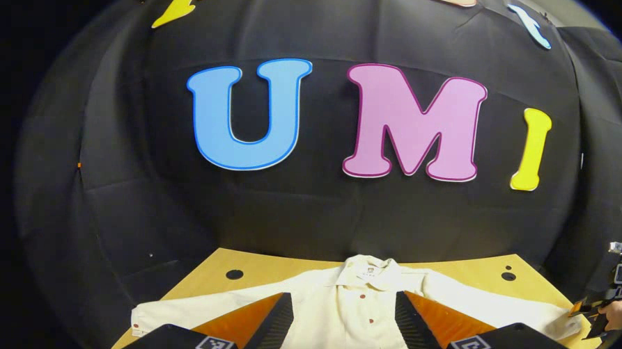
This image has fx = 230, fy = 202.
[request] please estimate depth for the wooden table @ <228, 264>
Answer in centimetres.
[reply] 63 cm
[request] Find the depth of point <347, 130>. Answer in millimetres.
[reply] 493 mm
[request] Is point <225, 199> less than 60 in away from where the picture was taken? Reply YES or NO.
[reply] YES
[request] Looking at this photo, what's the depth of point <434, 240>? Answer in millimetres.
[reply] 551 mm
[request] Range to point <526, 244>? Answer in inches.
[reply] 19 in
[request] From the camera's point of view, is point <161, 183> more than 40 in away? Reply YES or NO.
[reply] NO
